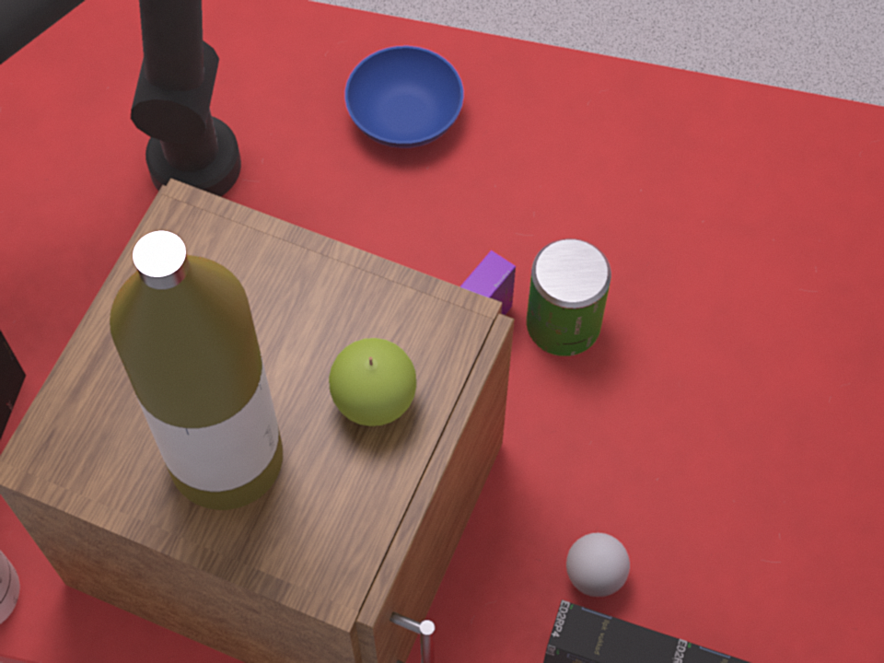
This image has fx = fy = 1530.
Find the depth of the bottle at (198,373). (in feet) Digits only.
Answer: 3.1
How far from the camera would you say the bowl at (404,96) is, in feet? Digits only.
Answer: 5.4
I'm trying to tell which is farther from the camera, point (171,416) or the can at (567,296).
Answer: can at (567,296)
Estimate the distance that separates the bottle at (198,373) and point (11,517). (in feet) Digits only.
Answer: 1.8
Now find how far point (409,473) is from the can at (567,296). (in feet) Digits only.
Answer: 1.0
